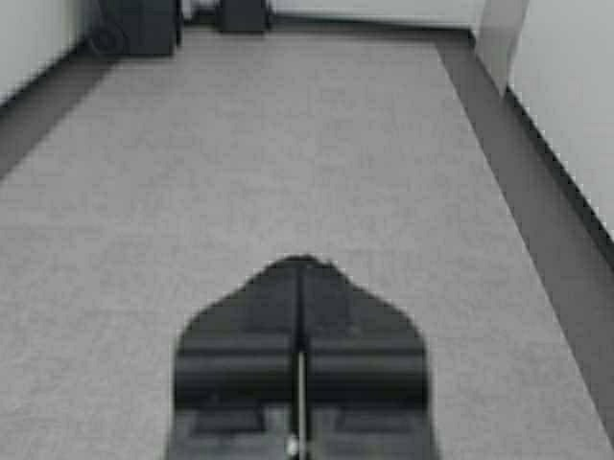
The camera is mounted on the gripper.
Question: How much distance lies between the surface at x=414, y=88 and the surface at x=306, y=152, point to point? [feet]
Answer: 3 ft

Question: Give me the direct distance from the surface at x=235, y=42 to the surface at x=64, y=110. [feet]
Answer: 4 ft

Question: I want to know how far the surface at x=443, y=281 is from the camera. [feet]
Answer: 5 ft

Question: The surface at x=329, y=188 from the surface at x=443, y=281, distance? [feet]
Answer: 2 ft

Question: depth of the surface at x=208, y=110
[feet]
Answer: 8 ft

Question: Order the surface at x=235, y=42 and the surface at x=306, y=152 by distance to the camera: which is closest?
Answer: The surface at x=306, y=152

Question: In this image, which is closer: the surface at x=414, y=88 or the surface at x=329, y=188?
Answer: The surface at x=329, y=188

